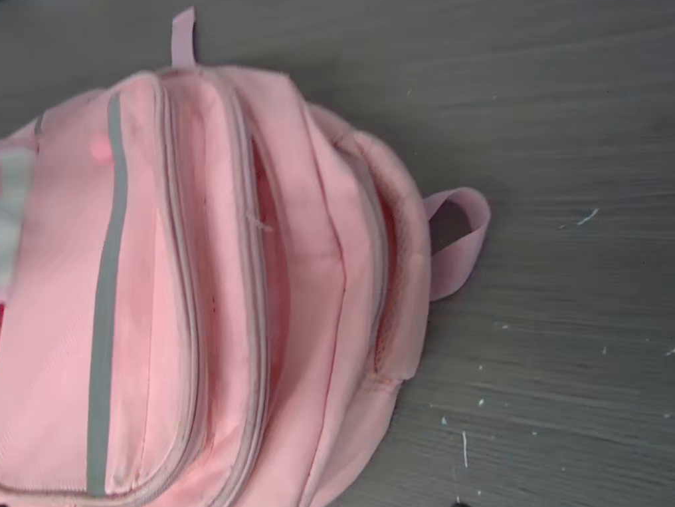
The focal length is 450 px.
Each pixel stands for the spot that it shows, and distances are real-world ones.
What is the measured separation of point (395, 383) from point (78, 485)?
166mm

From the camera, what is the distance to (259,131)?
0.243 meters

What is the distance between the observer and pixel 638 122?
296 mm

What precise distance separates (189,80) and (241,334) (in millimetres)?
142

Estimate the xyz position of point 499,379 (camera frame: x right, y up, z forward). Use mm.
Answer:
(83, -65, 268)

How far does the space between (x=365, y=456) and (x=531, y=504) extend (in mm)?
80

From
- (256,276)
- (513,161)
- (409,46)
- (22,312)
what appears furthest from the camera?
(409,46)

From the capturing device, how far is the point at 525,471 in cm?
25.1

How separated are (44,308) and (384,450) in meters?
0.208

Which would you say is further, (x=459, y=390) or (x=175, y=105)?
(x=459, y=390)

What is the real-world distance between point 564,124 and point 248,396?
0.242 m

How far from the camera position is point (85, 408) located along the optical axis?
189 mm

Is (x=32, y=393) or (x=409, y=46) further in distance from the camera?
(x=409, y=46)

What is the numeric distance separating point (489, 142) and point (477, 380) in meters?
0.140

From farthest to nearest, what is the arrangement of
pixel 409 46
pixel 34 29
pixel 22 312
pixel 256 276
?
pixel 34 29 > pixel 409 46 > pixel 22 312 > pixel 256 276

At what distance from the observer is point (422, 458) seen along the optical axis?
0.863ft

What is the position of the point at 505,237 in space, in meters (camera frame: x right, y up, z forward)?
(0.093, 0.008, 0.292)

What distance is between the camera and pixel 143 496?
6.73 inches

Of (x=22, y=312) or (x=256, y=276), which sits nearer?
(x=256, y=276)

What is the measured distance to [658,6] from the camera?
1.036ft

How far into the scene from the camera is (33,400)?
202 mm

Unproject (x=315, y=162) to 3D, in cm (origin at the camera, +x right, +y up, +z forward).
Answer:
(-1.4, 4.3, 23.5)

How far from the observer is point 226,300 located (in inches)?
7.75
